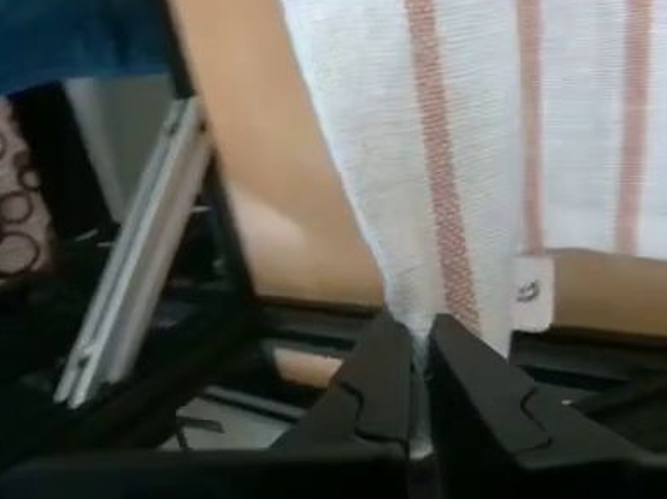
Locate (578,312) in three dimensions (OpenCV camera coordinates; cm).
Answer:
(9.2, 2.3, 20.3)

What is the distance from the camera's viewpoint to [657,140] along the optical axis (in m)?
0.162

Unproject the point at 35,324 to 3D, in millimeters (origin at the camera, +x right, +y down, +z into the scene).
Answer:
(-232, 58, 451)

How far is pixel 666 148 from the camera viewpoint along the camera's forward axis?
162mm

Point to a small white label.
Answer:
[528, 293]

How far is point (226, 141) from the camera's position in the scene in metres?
0.282

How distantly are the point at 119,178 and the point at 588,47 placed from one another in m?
1.804

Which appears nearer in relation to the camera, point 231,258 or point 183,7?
point 183,7

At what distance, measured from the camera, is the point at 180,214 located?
28.0cm

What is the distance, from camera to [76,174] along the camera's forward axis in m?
1.723

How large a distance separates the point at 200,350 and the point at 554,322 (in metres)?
0.166

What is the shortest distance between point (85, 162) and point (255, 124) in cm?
166.8

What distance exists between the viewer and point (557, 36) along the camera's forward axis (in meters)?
0.163

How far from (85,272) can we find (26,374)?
0.319 feet

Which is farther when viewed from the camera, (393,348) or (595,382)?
(595,382)

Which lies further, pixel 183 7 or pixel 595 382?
pixel 183 7

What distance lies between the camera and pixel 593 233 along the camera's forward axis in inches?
7.24

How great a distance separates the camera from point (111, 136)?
174.9cm
